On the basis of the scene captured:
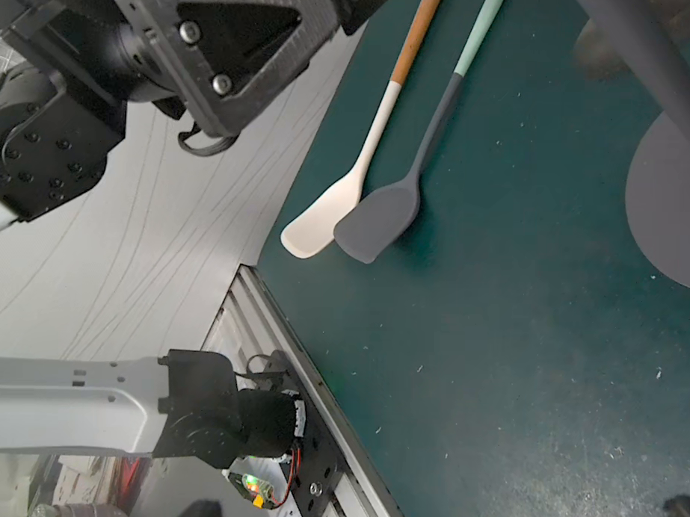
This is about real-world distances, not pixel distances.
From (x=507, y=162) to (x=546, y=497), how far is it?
9.97 inches

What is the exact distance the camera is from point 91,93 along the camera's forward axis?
28.2 cm

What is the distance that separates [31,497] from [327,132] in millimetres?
1149

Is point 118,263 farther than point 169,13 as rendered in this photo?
Yes

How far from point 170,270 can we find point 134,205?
0.103 metres

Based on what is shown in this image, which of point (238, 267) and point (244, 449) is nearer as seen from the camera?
point (244, 449)

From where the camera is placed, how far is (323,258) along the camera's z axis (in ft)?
2.099

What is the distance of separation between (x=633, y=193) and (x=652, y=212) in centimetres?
2.1

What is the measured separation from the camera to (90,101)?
28.1cm

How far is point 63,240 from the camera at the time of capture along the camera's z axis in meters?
0.716

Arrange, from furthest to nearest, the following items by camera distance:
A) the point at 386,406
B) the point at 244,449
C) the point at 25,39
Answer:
the point at 244,449 → the point at 386,406 → the point at 25,39

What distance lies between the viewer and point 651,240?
303 millimetres

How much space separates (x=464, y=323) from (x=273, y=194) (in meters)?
0.450

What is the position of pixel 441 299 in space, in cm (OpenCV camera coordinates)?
(9.1, 3.4, 45.2)

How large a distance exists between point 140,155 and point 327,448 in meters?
0.433

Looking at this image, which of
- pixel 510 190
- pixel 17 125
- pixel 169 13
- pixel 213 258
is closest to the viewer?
pixel 169 13

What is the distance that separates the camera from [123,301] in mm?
776

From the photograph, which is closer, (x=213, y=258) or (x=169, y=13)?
(x=169, y=13)

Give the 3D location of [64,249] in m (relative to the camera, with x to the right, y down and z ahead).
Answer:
(-0.348, -0.013, 0.720)

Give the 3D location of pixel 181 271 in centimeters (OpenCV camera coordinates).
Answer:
(-22.8, 1.6, 79.0)

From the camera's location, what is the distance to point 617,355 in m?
0.305

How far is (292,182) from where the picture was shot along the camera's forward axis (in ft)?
2.616

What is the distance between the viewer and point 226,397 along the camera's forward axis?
0.490 meters
